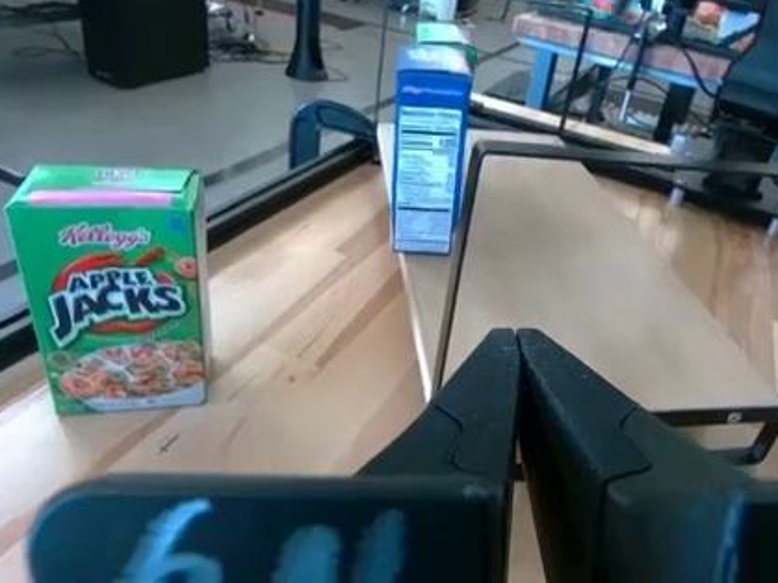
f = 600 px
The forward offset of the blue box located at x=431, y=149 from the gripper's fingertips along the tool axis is 274 millimeters.
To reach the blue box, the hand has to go left.
